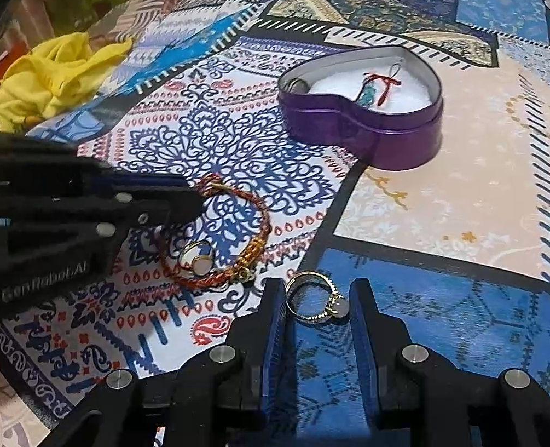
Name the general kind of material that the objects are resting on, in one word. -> Fabric
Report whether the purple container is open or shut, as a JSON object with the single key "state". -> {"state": "open"}
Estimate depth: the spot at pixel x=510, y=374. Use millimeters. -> 61 mm
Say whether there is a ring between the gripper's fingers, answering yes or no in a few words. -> Yes, there is a ring.
